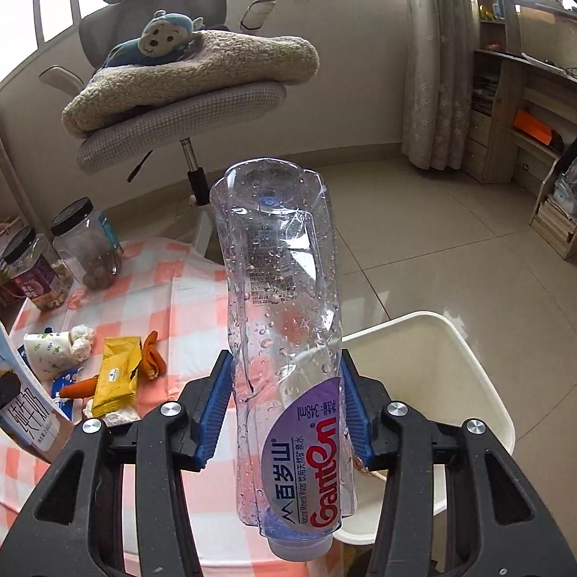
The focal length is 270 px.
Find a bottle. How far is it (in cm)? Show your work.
Pixel: (286, 337)
Endpoints: (231, 364), (341, 355)
Apparent size = sqrt((341 - 231)^2 + (364 - 355)^2) = 110 px
Actual size ≈ 4.6 cm
Distance from the camera = focal length * actual size / apparent size = 270 * 4.6 / 110 = 11.3 cm
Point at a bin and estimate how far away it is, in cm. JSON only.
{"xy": [455, 381], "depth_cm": 29.3}
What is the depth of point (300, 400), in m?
0.098
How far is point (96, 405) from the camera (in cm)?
24.7
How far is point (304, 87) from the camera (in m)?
0.975
